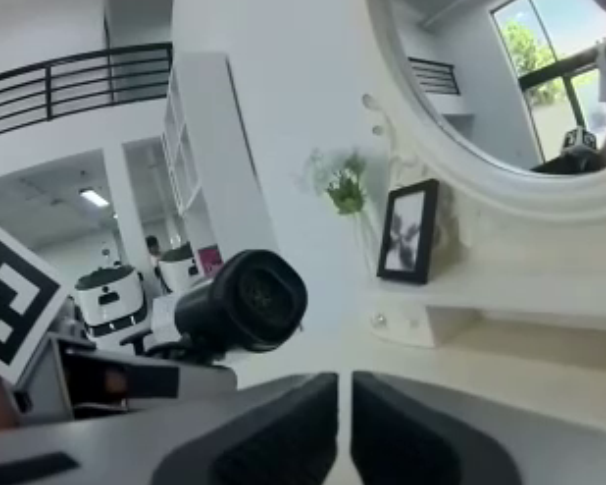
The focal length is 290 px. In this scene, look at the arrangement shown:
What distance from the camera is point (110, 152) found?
2858mm

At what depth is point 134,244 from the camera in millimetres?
2920

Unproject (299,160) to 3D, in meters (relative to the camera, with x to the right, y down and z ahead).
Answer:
(-0.015, -0.253, 0.891)

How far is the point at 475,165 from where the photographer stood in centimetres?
34.6

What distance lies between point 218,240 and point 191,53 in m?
0.906

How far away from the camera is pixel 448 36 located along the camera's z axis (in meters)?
0.341

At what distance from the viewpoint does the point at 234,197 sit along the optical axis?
130.8 cm

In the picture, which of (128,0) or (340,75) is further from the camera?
(128,0)

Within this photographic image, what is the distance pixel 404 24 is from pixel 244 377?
25.65 inches

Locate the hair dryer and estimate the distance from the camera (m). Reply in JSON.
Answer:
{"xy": [234, 299], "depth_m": 0.185}

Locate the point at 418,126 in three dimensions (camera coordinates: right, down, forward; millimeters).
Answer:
(173, -175, 404)

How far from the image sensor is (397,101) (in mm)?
422

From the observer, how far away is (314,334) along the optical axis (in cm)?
58.8

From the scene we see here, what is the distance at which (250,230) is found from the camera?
132.7 cm

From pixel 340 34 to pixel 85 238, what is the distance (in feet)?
15.372

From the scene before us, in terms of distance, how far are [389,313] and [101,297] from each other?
8.292ft

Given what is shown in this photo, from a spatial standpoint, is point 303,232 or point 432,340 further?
point 303,232
